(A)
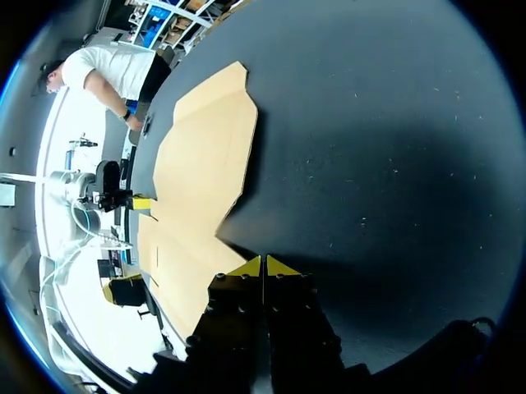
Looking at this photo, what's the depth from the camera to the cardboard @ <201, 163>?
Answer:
16.9 centimetres, roughly.
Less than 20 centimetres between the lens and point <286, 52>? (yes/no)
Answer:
Yes
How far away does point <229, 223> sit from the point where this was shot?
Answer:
Roughly 13.3 centimetres from the viewpoint.
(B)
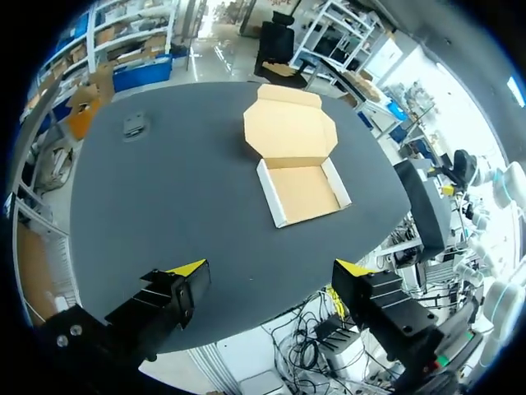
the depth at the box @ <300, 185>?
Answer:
Roughly 41.0 centimetres.
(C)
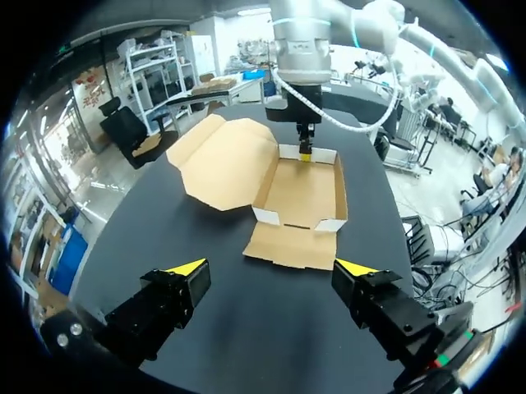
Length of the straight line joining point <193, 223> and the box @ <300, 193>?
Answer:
21.9 centimetres
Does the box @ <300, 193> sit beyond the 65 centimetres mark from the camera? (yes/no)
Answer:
No
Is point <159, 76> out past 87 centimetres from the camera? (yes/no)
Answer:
Yes
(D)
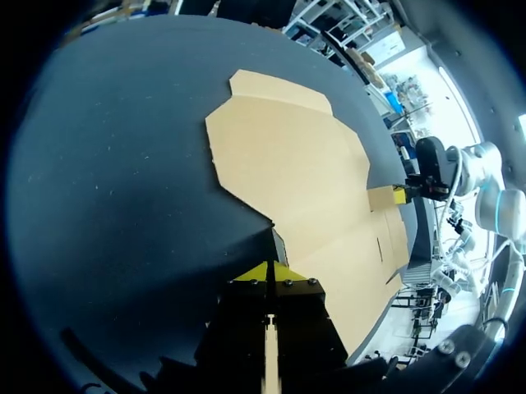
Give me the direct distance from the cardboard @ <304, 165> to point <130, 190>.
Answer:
I get 16.8 centimetres.
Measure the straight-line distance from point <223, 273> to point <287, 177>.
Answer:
Straight line: 10.5 centimetres.
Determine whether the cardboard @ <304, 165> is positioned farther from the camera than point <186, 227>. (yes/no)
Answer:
Yes
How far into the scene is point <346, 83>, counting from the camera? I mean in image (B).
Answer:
Depth: 121.0 centimetres.
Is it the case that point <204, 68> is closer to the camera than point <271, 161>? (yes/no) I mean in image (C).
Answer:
No
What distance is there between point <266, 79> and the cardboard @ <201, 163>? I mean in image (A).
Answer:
About 10.5 centimetres.
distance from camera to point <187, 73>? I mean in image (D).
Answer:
It's roughly 13.4 centimetres from the lens.
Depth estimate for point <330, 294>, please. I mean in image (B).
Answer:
Somewhere near 104.4 centimetres.
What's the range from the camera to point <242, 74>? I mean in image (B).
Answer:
It's 192.7 centimetres away.
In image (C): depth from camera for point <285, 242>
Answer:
It's about 27.5 centimetres away.
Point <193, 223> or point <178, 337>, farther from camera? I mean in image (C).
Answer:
That would be point <193, 223>.
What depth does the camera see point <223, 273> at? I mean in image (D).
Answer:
11.4 centimetres or so.
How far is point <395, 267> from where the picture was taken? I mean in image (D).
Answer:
27.2 centimetres.
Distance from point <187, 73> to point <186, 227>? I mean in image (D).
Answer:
roughly 16.4 centimetres
